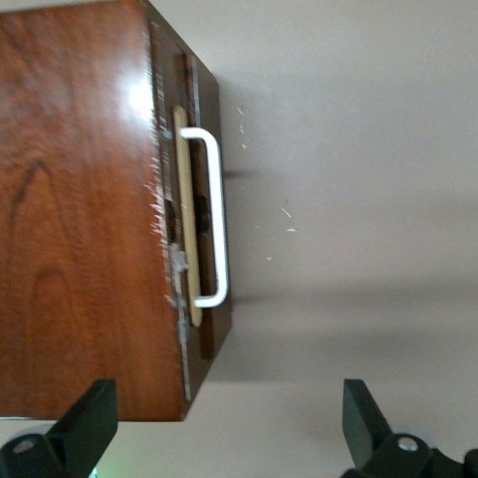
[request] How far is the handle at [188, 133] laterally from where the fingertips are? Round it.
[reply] 5cm to the left, approximately.
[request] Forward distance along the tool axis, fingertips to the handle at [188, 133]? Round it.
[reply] About 19cm, forward only.
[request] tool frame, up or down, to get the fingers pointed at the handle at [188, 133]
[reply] You'd move up.
